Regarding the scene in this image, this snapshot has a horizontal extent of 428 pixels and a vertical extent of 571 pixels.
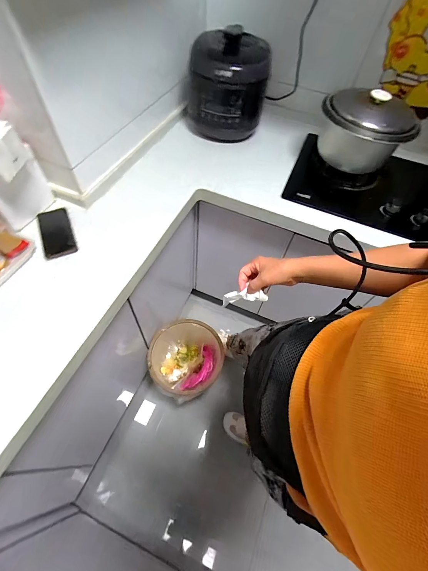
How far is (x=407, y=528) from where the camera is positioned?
6.54 inches

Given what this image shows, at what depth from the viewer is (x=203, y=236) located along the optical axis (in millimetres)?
1139

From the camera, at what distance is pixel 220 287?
4.482 ft

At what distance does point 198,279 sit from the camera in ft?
4.415

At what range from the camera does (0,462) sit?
491 mm

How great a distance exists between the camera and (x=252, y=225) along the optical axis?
3.313ft

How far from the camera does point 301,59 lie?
90.5cm

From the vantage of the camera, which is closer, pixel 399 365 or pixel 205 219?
pixel 399 365

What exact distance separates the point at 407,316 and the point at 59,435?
206.6 centimetres

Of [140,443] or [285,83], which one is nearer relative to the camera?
[285,83]

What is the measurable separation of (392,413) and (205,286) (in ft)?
3.914

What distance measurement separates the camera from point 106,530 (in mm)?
851

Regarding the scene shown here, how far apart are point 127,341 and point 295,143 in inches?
43.75

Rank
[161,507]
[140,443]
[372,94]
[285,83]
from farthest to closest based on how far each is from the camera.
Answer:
1. [140,443]
2. [161,507]
3. [285,83]
4. [372,94]

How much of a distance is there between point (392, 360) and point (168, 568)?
1.080 metres

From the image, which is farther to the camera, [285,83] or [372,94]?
[285,83]

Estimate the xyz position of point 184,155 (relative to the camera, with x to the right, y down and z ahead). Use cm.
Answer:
(-10.6, -47.2, 95.6)

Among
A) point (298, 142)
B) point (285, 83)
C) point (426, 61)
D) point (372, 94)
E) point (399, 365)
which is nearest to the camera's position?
point (399, 365)

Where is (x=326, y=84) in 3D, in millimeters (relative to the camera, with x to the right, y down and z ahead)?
(440, -781, 1025)

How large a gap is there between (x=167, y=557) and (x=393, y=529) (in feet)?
3.667

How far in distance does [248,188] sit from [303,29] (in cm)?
48.6

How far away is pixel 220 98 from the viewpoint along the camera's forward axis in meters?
0.852

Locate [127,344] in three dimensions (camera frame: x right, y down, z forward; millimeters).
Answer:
(-365, 248, 1111)
